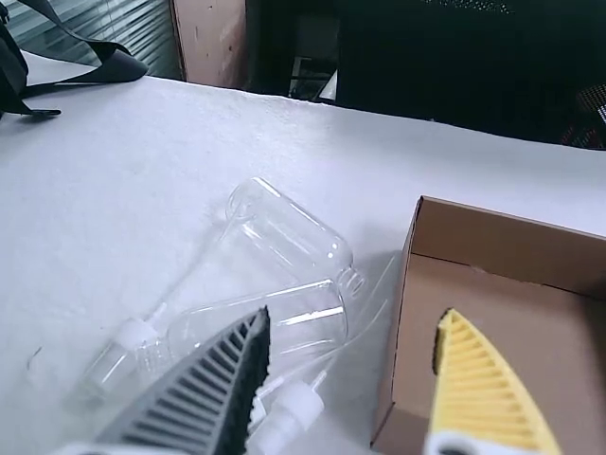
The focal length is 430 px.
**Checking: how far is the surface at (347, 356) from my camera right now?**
About 252 millimeters.

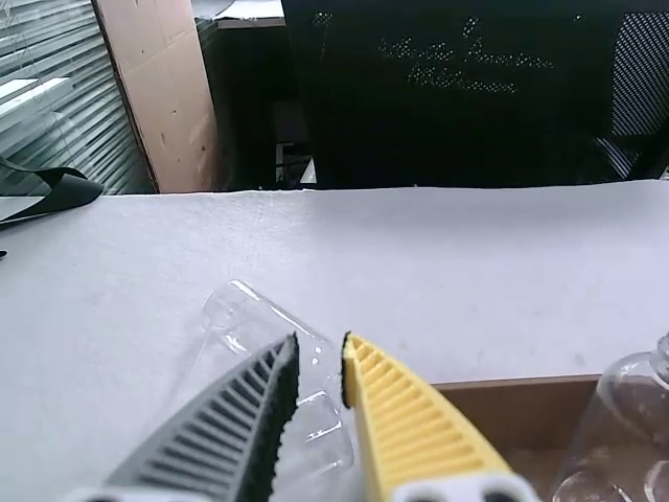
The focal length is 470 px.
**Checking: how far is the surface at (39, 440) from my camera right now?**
About 257 millimeters.

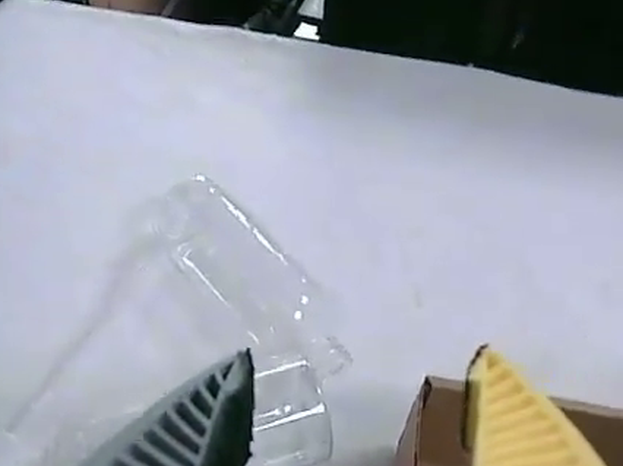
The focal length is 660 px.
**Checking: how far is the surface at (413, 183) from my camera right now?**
About 364 millimeters.

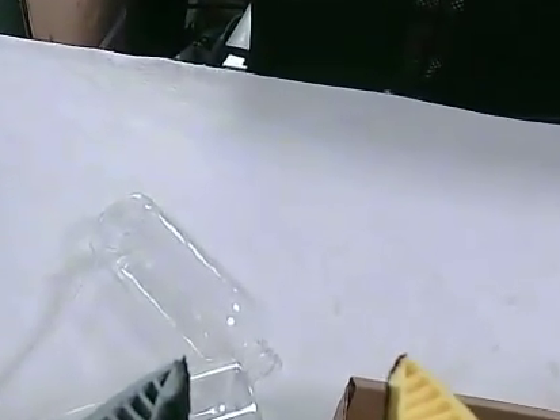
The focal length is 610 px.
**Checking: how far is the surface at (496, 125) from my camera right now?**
About 448 millimeters.

